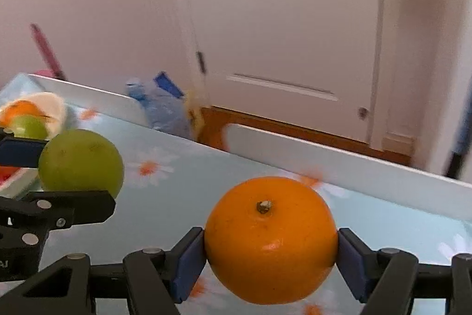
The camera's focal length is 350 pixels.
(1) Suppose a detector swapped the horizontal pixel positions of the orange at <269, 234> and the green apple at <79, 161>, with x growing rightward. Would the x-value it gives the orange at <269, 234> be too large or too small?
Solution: Too small
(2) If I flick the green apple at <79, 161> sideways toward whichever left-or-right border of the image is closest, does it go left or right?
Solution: Left
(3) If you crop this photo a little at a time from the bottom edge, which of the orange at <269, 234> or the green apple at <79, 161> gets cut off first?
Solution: The orange
